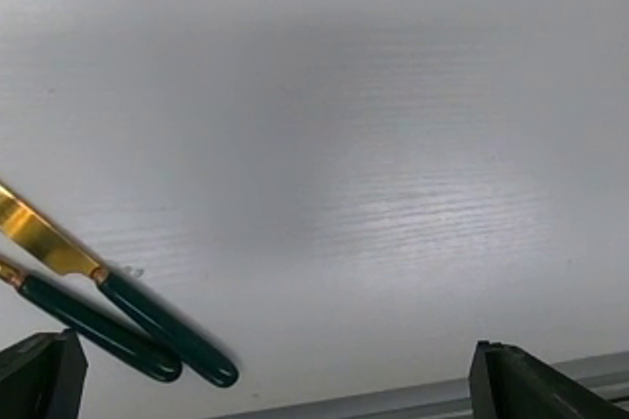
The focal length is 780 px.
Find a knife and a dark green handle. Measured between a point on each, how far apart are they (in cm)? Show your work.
Knife: pixel (24, 227), depth ≈ 31.8 cm
Dark green handle: pixel (116, 339), depth ≈ 34.1 cm
Gap in the image plane ≈ 5.8 cm
Depth gap = 34.1 − 31.8 = 2.3 cm
Total distance = √(gap in the image plane² + depth gap²) = √(5.8² + 2.3²) = 6.2 cm
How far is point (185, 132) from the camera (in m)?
0.32
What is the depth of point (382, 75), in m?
0.33
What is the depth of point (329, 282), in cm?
36.5
